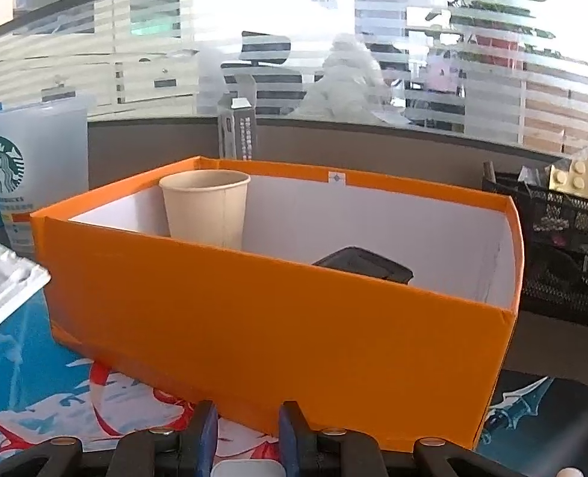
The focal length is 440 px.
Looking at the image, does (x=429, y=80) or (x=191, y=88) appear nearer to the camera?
(x=429, y=80)

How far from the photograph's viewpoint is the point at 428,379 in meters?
0.169

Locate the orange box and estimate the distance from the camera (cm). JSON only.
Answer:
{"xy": [278, 326], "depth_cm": 19.2}

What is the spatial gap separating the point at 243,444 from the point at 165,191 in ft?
0.717

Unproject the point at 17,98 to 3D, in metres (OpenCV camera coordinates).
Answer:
(-0.502, -0.283, 0.699)

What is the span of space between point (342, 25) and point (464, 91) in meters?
0.150

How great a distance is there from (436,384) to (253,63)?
0.455 m

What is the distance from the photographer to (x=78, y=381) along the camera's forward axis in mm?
255

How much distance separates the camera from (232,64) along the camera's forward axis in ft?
1.735

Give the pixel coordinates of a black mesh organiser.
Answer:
[586,261]

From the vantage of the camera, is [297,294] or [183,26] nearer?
[297,294]

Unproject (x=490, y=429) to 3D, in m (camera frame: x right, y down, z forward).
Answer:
(0.117, 0.106, 0.226)

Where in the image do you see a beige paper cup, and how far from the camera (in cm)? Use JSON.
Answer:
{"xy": [204, 205], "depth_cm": 34.5}

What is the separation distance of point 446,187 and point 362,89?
200mm

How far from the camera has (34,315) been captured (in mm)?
331

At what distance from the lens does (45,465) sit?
66 mm

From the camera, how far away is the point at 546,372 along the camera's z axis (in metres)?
0.281

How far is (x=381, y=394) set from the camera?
180 millimetres

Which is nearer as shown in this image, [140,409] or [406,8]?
[140,409]

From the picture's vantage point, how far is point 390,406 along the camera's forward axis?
181 millimetres
